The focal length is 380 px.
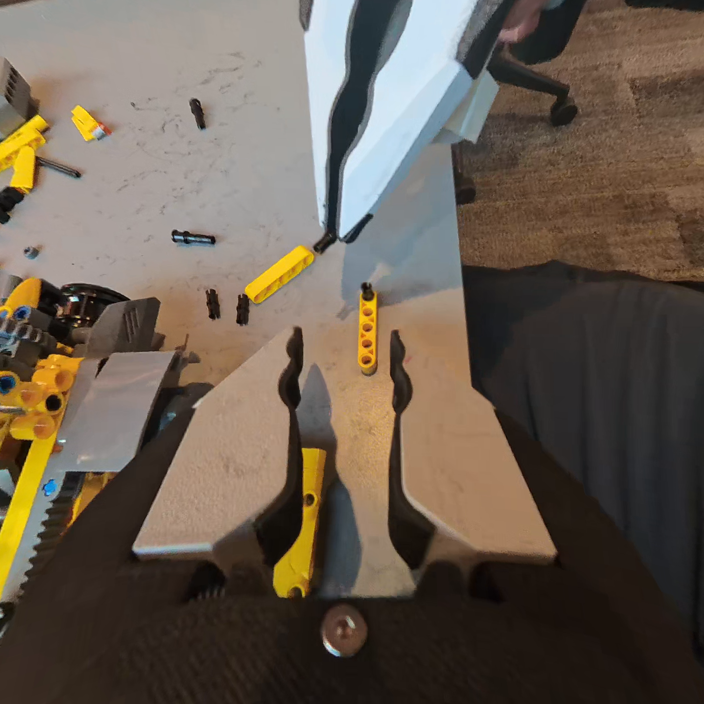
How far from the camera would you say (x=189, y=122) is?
0.265 metres

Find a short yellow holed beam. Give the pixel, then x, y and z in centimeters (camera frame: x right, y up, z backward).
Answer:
[368,331], at (0.7, 0.9, -17.9)

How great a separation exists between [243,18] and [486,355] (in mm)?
325

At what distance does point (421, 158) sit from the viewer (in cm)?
21.9

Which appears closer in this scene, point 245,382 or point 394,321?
point 245,382

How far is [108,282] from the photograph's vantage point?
21.6 centimetres

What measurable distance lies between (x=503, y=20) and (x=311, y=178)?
0.450ft

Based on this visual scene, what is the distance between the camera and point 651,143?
3.437ft

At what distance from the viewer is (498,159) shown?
3.626 feet

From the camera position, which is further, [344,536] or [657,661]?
[344,536]

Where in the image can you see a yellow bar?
(308, 533)

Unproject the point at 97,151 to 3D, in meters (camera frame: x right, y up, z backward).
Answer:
(-0.179, 0.140, -0.268)

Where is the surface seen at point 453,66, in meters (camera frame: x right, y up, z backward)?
(0.028, 0.079, -0.109)

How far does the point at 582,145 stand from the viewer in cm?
108.1

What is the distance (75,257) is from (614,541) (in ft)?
0.930

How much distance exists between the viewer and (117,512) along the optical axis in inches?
2.64

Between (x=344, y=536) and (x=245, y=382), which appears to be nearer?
(x=245, y=382)

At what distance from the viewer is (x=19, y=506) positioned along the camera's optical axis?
11.0 cm

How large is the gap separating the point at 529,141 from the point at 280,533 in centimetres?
133.3
